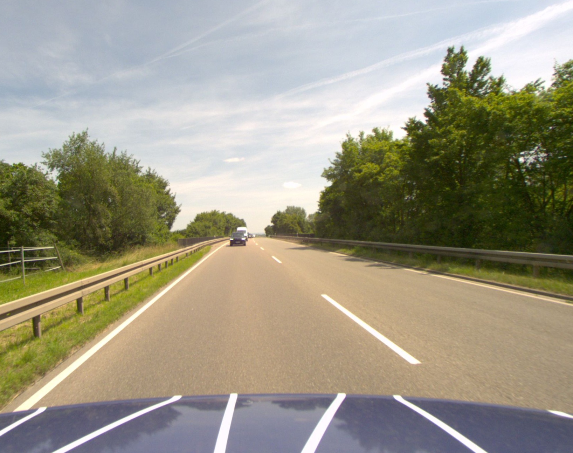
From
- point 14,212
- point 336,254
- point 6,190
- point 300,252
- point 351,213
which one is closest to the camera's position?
point 6,190

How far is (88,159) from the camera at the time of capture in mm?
17549

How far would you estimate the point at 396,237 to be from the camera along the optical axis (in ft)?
73.3

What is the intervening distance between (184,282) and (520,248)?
43.0 ft

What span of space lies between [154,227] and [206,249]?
520 cm

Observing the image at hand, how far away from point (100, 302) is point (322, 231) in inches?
1548

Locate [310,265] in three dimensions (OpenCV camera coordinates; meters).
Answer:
(0.96, 1.81, 15.33)

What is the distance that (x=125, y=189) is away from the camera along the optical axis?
19.8m

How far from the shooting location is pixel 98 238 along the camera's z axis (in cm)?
2111

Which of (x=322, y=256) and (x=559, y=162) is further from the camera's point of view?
(x=322, y=256)

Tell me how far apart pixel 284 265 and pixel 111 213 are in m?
14.9

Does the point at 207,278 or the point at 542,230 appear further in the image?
the point at 542,230

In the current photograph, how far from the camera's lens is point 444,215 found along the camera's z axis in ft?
58.8

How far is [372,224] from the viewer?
27.3 m

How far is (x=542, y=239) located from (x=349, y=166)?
1622 cm

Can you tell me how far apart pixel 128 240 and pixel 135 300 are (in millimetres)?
16171

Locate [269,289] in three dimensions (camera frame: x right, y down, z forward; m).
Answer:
(-0.55, 1.79, 8.98)

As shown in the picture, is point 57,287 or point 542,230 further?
point 542,230

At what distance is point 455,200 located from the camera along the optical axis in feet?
56.0

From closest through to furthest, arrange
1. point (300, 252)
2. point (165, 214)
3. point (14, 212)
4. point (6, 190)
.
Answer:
point (6, 190), point (14, 212), point (300, 252), point (165, 214)

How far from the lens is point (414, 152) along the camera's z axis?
17.4m

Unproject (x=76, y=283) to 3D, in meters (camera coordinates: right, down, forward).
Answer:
(-8.36, 2.27, 11.39)

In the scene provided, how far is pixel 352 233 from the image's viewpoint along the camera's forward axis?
3021 centimetres
